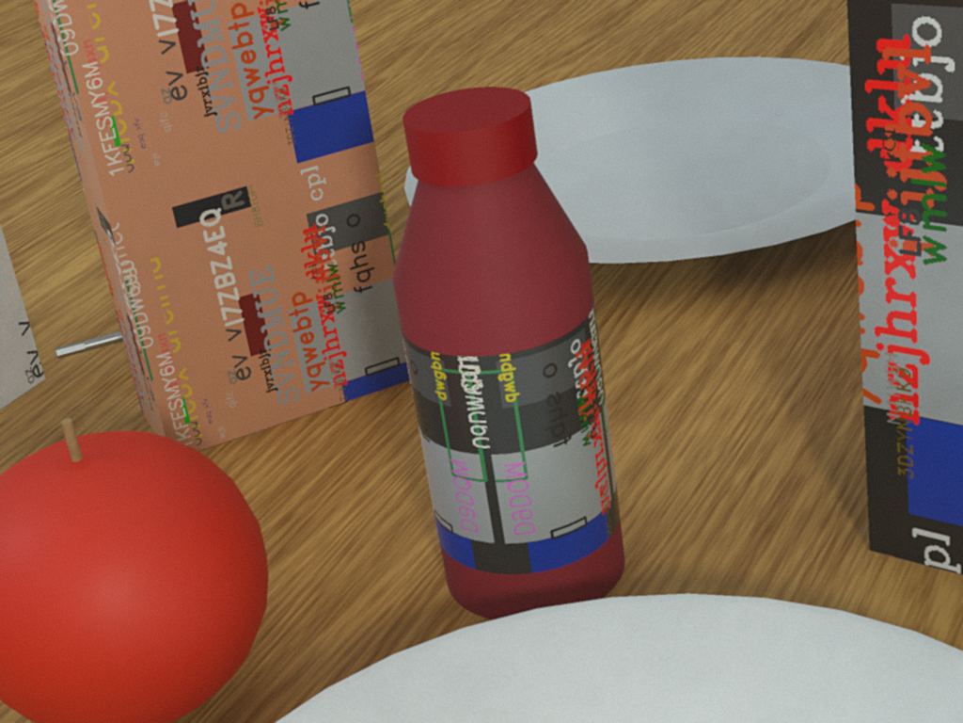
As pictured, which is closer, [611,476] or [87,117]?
[611,476]

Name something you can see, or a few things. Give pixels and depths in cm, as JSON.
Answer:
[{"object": "plate", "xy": [697, 155], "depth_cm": 68.7}]

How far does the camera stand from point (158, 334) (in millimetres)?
514

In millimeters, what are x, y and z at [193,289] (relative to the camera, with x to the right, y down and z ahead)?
(-87, -22, 513)

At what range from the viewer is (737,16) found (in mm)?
857

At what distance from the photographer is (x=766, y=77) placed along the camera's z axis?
0.731m

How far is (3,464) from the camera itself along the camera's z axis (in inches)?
21.49

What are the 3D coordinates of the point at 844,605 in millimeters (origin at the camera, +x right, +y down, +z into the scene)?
(89, 60, 420)

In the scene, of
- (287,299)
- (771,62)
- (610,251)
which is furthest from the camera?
(771,62)

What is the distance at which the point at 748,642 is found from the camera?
1.251 ft

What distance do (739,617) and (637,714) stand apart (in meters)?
0.032

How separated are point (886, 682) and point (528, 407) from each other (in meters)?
0.103

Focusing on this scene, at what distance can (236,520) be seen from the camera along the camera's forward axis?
401mm

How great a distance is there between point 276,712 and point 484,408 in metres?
0.090

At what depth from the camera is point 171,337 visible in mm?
516

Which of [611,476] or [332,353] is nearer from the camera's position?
[611,476]

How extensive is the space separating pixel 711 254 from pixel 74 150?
0.210 meters

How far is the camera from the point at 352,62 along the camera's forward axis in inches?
19.96
